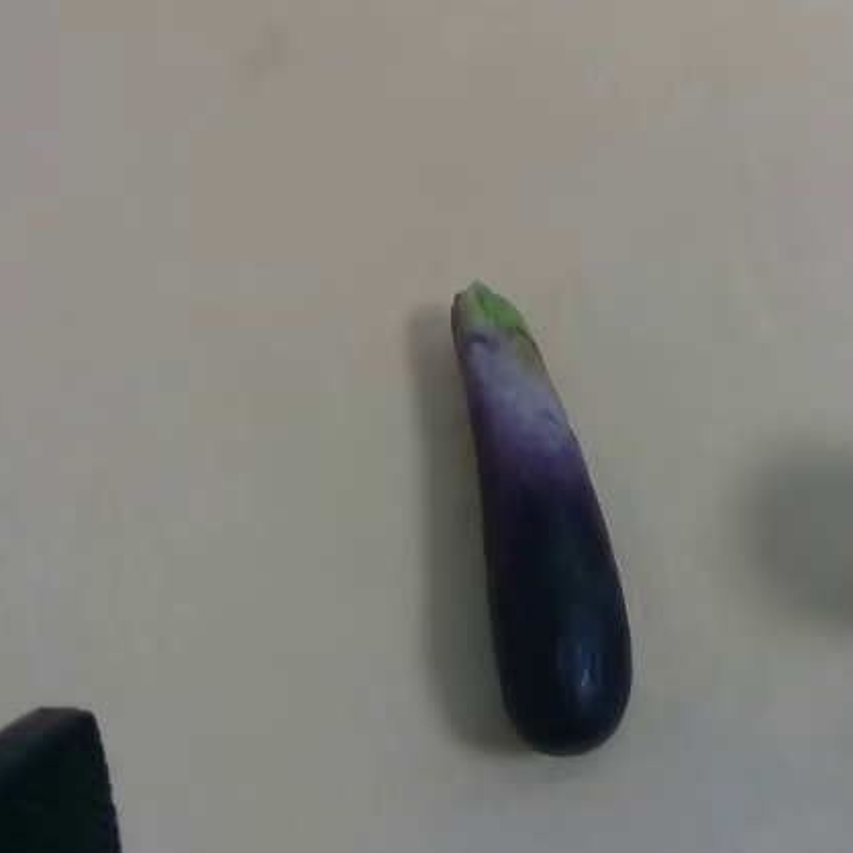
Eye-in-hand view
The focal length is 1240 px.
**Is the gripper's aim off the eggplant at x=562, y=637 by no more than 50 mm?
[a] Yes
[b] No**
b

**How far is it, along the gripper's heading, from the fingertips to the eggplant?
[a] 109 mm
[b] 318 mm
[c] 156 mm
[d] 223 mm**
d

